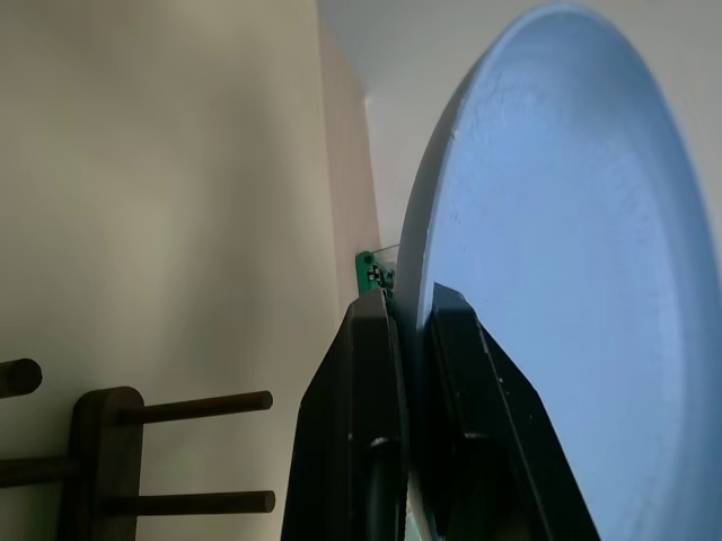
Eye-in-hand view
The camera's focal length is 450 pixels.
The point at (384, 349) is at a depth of 69 mm.
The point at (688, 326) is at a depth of 196 mm.
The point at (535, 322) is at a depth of 141 mm.
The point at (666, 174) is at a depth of 191 mm.
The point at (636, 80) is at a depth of 164 mm.
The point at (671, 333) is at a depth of 196 mm.
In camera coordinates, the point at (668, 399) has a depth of 188 mm.
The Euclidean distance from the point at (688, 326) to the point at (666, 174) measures 68 mm.
